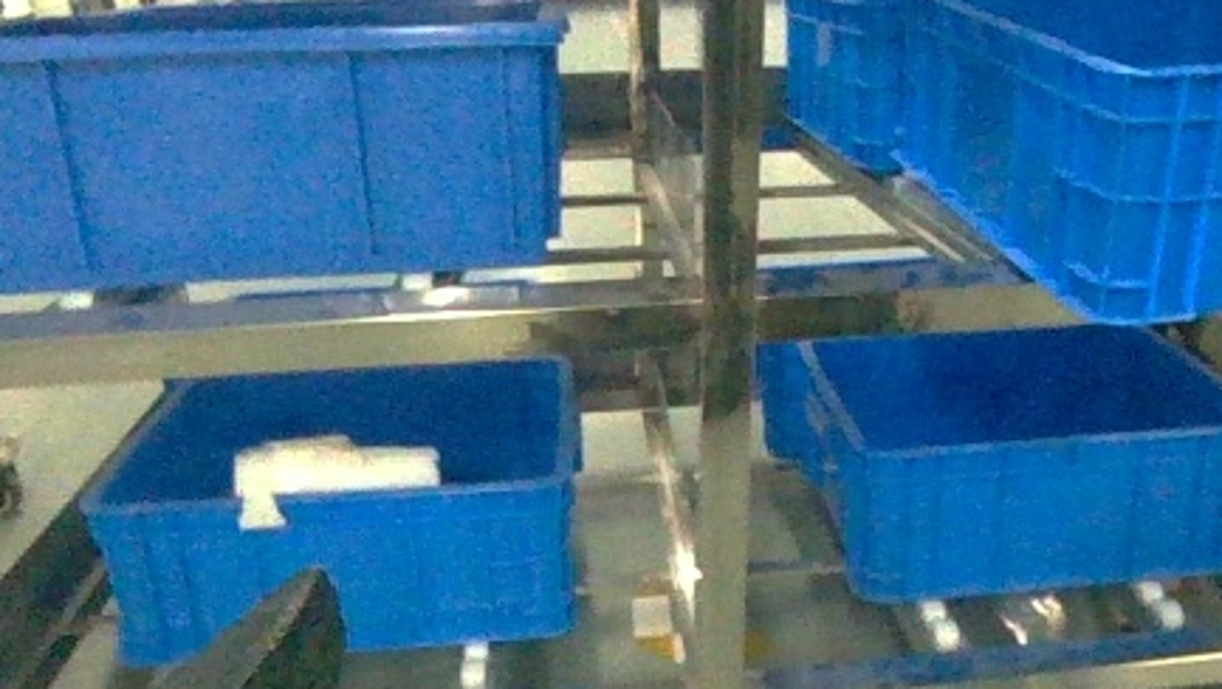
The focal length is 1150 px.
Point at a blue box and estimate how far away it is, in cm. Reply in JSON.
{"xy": [461, 560], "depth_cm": 103.5}
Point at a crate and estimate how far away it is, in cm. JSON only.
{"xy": [235, 142], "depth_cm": 76.8}
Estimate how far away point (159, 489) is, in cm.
109.9
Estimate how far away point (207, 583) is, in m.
1.014
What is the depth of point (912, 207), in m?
1.046
